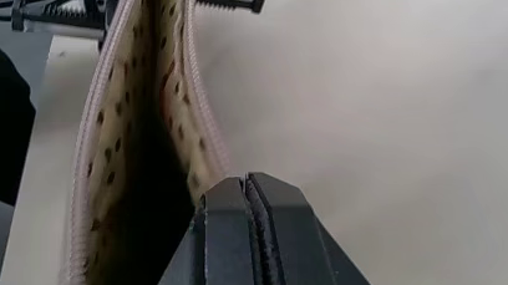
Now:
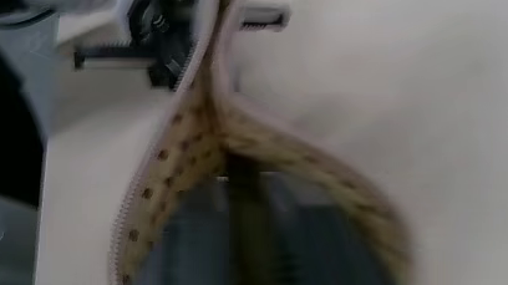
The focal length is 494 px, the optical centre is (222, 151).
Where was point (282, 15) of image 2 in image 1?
moved
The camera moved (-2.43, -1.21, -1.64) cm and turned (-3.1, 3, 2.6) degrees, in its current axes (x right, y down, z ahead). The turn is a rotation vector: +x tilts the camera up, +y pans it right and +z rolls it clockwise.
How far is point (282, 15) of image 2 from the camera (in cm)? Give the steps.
Same point in image 1: it moved, so can't triangulate
Depth ≈ 31.9 cm
